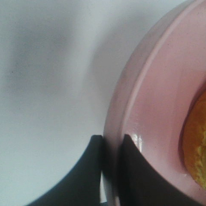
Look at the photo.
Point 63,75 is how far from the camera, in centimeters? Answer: ~18.6 centimeters
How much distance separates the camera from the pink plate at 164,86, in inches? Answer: ~5.9 inches
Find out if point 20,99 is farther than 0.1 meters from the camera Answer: yes
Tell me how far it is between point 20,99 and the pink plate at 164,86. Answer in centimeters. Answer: ~11.0 centimeters
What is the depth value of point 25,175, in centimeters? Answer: ~18.5 centimeters
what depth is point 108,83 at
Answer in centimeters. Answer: ~21.5 centimeters
